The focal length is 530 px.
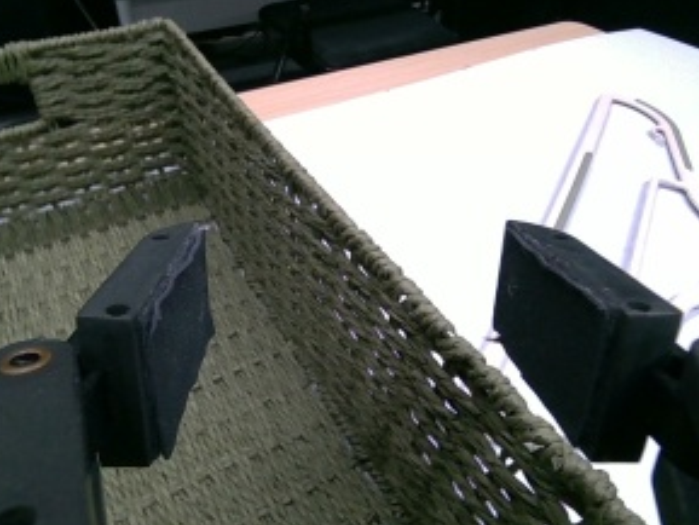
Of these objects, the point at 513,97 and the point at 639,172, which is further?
the point at 513,97

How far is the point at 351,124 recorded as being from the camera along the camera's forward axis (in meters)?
0.473

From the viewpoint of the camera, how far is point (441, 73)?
61.0 cm

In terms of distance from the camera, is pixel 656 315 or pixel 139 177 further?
pixel 139 177

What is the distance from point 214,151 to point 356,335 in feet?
0.531

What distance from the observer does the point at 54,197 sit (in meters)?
0.355

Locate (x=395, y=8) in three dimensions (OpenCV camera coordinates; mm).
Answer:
(116, -652, 1343)

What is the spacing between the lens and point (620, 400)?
80mm

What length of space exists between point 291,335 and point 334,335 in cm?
6.3

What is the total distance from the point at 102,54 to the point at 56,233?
0.122m

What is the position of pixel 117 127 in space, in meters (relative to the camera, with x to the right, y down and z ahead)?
(-0.159, -0.093, 0.349)

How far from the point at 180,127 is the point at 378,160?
15.8cm

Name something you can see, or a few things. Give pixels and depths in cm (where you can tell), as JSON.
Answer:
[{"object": "hanger", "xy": [656, 199]}, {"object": "basket wall", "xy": [378, 308], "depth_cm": 18.4}]

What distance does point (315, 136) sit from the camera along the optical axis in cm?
45.4

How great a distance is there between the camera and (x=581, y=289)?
83 mm

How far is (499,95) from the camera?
528 millimetres

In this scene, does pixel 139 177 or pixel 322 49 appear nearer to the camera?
pixel 139 177

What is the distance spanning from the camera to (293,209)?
0.222m
